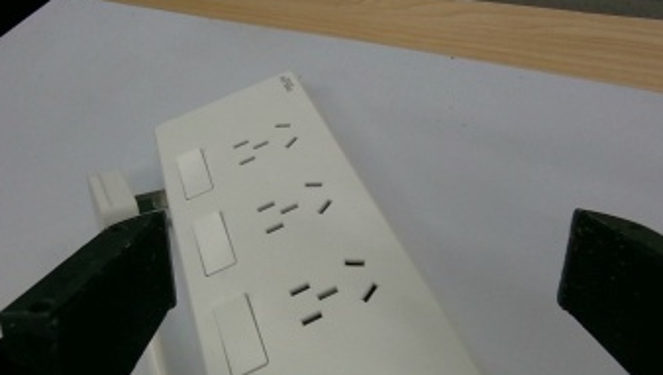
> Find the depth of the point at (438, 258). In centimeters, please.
About 18.7 cm from the camera.
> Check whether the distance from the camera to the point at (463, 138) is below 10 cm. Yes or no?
No.
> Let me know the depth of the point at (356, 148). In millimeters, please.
Somewhere near 235 mm.
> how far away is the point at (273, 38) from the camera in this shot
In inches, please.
That's 12.4 in.
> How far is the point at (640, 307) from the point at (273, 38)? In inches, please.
I'd say 11.4 in.
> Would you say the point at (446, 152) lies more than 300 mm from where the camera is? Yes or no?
No.
